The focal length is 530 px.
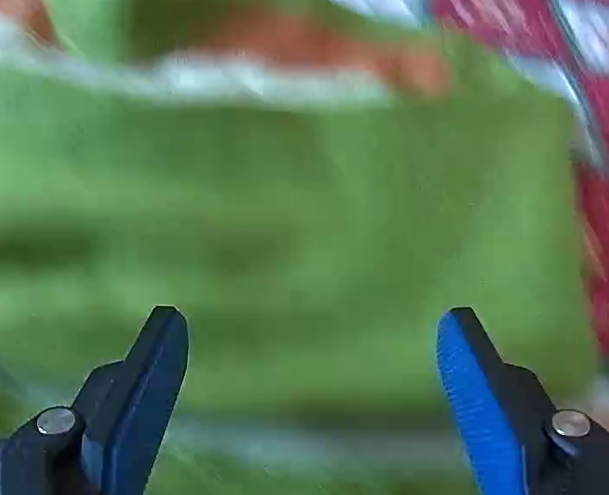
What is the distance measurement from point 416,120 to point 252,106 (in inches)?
2.59

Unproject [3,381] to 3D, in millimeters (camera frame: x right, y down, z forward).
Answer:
(-89, 43, 137)

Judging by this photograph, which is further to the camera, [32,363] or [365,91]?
[365,91]

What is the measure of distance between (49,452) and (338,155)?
152 mm

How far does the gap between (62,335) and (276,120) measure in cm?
11.1

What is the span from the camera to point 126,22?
0.217 metres

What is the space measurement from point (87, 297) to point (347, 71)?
0.150 m

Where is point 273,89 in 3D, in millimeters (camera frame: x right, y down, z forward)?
(-13, -66, 216)

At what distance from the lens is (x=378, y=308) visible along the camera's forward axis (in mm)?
158

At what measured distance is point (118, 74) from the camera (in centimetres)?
21.9

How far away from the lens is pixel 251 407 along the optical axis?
0.141 metres

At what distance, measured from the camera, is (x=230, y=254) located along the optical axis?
16.3 centimetres

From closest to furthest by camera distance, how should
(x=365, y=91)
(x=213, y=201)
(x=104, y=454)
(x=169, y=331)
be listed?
(x=104, y=454) → (x=169, y=331) → (x=213, y=201) → (x=365, y=91)

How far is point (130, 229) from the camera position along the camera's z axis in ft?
0.540

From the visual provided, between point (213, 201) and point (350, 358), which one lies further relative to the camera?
point (213, 201)

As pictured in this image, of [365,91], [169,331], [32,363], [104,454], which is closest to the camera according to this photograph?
[104,454]

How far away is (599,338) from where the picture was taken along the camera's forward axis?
0.175 meters

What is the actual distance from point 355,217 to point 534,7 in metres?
0.240

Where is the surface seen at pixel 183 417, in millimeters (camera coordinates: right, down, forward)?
(-33, 48, 141)

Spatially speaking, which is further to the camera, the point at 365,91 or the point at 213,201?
the point at 365,91

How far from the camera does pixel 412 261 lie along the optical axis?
17.2cm

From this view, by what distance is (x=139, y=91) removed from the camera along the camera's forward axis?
0.663ft

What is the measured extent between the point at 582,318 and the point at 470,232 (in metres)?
0.050
